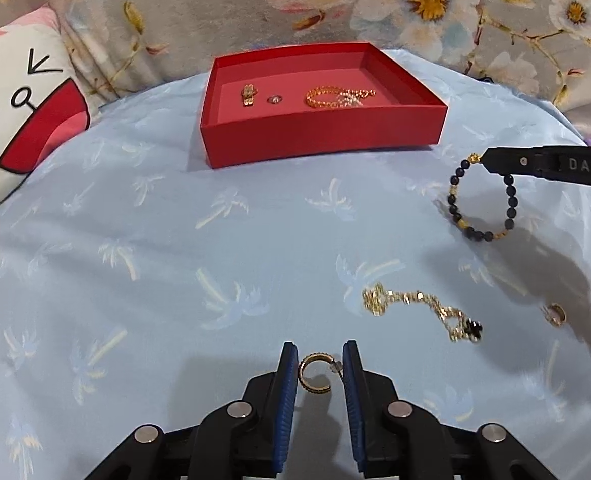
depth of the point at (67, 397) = 124 mm
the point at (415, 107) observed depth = 265 mm
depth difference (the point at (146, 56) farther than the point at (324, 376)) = 291 mm
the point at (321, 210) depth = 234 mm
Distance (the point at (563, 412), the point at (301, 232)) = 207 mm
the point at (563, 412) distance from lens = 103 mm
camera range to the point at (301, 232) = 215 mm
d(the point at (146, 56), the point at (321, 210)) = 459 mm
